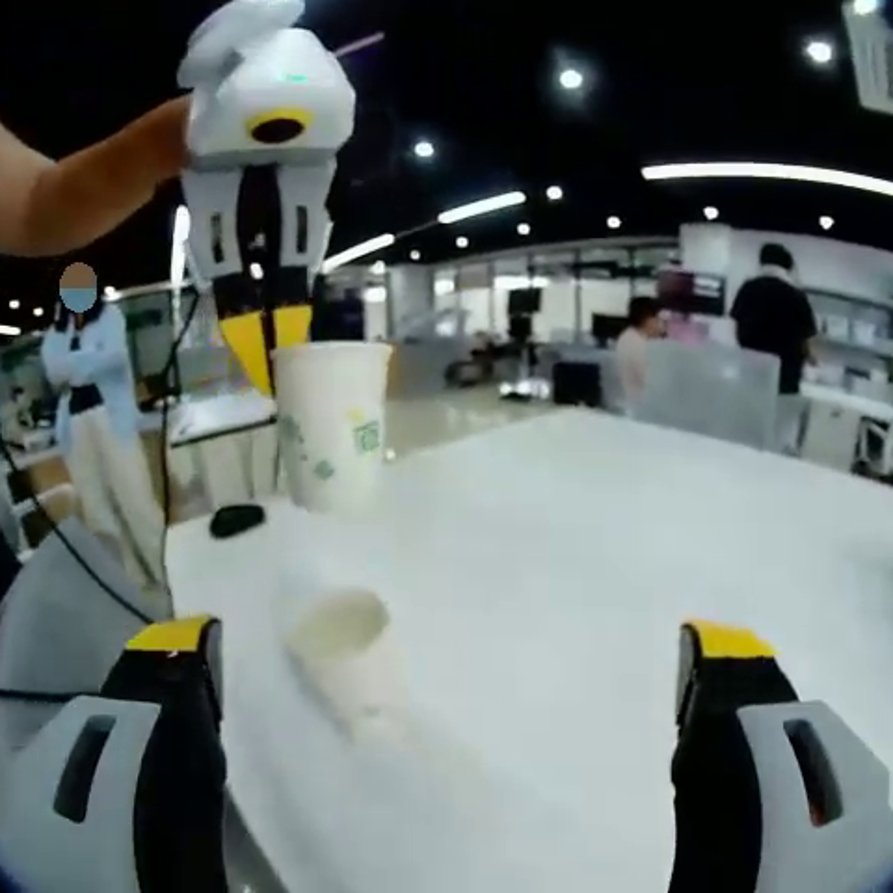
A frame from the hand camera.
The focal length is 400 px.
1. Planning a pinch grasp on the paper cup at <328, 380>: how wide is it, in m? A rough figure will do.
0.06
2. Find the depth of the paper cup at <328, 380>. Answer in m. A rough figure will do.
0.18
